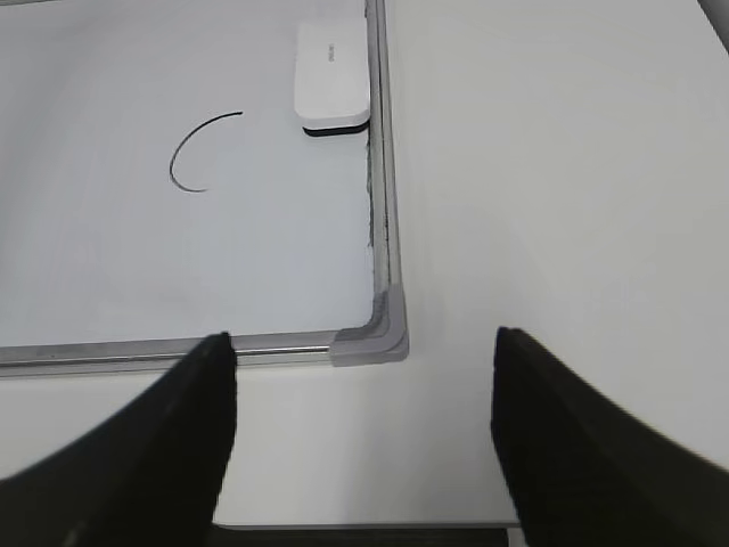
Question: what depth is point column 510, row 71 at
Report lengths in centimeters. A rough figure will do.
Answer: roughly 49 cm

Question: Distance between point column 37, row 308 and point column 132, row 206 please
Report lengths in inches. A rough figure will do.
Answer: roughly 4 in

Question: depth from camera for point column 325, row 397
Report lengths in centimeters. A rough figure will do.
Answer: roughly 34 cm

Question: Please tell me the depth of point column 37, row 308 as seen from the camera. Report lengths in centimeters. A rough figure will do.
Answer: roughly 38 cm

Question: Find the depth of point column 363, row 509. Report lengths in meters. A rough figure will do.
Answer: roughly 0.30 m

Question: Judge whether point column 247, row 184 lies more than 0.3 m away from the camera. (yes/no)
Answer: yes

